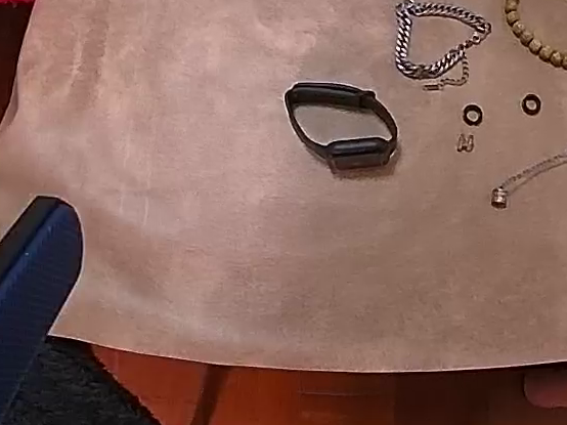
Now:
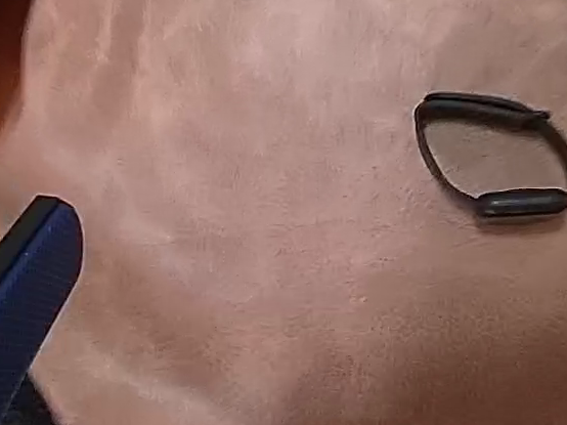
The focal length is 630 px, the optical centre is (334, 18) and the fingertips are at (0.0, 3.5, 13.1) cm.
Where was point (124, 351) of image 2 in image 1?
[91, 277]
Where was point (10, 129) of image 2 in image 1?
[7, 125]
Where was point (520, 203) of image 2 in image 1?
[352, 147]
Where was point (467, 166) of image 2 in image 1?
[323, 131]
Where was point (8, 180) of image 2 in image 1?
[6, 162]
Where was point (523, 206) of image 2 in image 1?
[354, 149]
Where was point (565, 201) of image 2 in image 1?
[388, 150]
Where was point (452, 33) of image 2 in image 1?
[311, 48]
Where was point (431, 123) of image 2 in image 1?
[298, 106]
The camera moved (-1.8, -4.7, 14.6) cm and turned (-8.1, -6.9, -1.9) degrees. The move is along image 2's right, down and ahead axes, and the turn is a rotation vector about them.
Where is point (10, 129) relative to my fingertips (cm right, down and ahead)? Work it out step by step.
Match in image 1: (7, 125)
Lens distortion: significant, but it mostly cancels in the depth
With the camera's turn undone = (7, 125) rotated by (8.1, 6.9, 1.9) degrees = (100, 23)
Shift in y = 23 − 129 = -106 px
Pixels from centre = 23 − 18 = 5 px
Depth = (focal length × move down − pixels from centre × move ahead) / shift = (630 × (-4.7) − 5 × 14.6) / (-106) = (-2961 − 73) / (-106) = -3034 / (-106) = 28.6 cm
Right of the camera ≈ -16.5 cm
Down from the camera ≈ 5.6 cm
From the fingertips = (right, down, depth) − fingertips = (-16.5, 5.6, 28.6) − (0.0, 3.5, 13.1) = (-16.5, 2.1, 15.5) cm
Would closing now pinch that exact spot? no
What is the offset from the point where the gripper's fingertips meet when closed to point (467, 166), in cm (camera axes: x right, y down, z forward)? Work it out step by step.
Match in image 1: (323, 131)
Lens distortion: small
With the camera's turn undone = (323, 131) rotated by (8.1, 6.9, 1.9) degrees = (397, 42)
Shift in y = 42 − 166 = -124 px
Pixels from centre = 42 − 18 = 24 px
Depth = (focal length × move down − pixels from centre × move ahead) / shift = (630 × (-4.7) − 24 × 14.6) / (-124) = (-2961 − 350.4) / (-124) = -3311.4 / (-124) = 26.7 cm
Right of the camera ≈ 5.8 cm
Down from the camera ≈ 6.5 cm
From the fingertips = (right, down, depth) − fingertips = (5.8, 6.5, 26.7) − (0.0, 3.5, 13.1) = (5.8, 3.0, 13.6) cm
Would closing now pinch that exact spot? no
